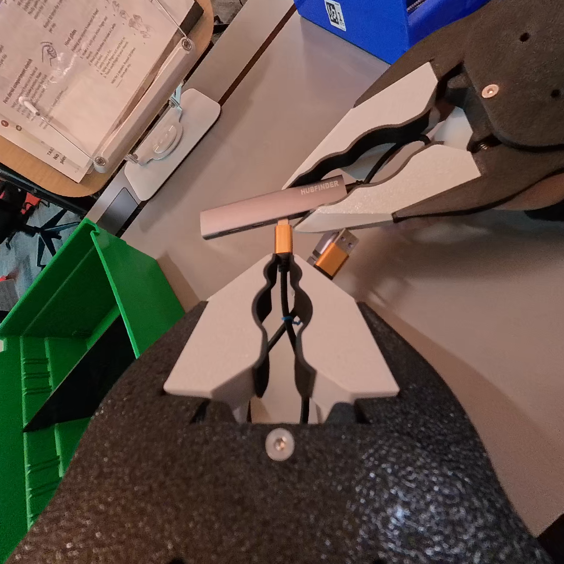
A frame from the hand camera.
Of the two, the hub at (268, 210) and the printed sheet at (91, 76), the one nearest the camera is the hub.
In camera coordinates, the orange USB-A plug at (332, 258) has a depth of 6 inches.
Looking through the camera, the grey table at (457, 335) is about 7 inches away.
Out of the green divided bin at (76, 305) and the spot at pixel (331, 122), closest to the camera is the spot at pixel (331, 122).
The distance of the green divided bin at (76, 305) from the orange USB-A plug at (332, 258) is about 16 inches.
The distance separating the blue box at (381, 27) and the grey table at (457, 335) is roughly 13 inches.
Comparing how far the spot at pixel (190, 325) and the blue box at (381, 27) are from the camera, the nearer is the spot at pixel (190, 325).
